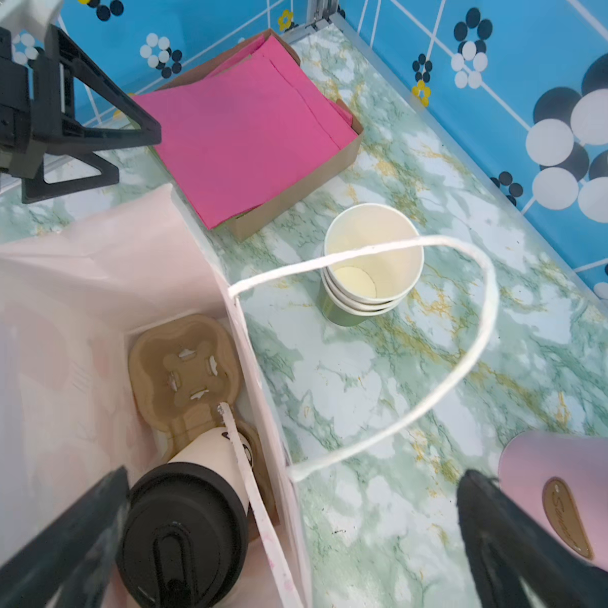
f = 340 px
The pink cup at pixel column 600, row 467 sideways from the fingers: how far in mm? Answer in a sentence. Measured sideways from the fingers, the position of the pink cup at pixel column 600, row 467 is 252 mm right.
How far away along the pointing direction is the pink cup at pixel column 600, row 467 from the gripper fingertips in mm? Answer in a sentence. To be level with the pink cup at pixel column 600, row 467, the gripper must still advance 126 mm.
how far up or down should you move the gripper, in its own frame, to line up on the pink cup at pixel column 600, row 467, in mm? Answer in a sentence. The up/down offset of the pink cup at pixel column 600, row 467 from the tool axis, in gripper coordinates, is 148 mm down.
